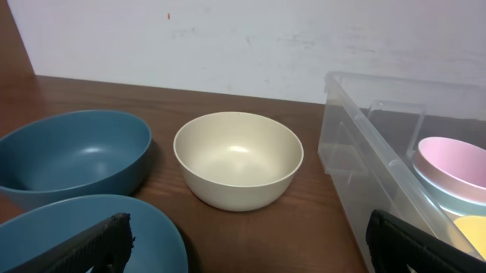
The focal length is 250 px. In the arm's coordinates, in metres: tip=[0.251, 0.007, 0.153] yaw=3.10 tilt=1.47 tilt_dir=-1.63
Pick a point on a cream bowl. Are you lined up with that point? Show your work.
Cream bowl: at (238, 151)
Going straight down, the gripper lands: below the image
Error right in the image ≈ 0.008 m
Error up in the image ≈ 0.265 m
Image right, in the arm's axes = (cos(yaw), sin(yaw)) = (cos(3.10), sin(3.10)) = (-0.999, 0.042)
Image up, in the arm's axes = (-sin(yaw), cos(yaw)) = (-0.042, -0.999)
Move = error right × image right + error up × image up = 0.008 × (-0.999, 0.042) + 0.265 × (-0.042, -0.999) = (-0.019, -0.264) m
Goal = tip + move = (0.251, 0.007) + (-0.019, -0.264) = (0.232, -0.257) m
Length of the move = √((-0.019)² + (-0.264)²) = 0.265 m
Lined up (within 0.02 m)? 0.265 ≥ 0.02, so no
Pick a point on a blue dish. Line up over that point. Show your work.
Blue dish: at (73, 155)
Going straight down, the gripper lands: below the image
Error right in the image ≈ -0.234 m
Error up in the image ≈ 0.226 m
Image right, in the arm's axes = (cos(yaw), sin(yaw)) = (cos(3.10), sin(3.10)) = (-0.999, 0.042)
Image up, in the arm's axes = (-sin(yaw), cos(yaw)) = (-0.042, -0.999)
Move = error right × image right + error up × image up = -0.234 × (-0.999, 0.042) + 0.226 × (-0.042, -0.999) = (0.224, -0.236) m
Goal = tip + move = (0.251, 0.007) + (0.224, -0.236) = (0.475, -0.229) m
Length of the move = √(0.224² + (-0.236)²) = 0.325 m
Lined up before the move (within 0.02 m)? 0.325 ≥ 0.02, so no
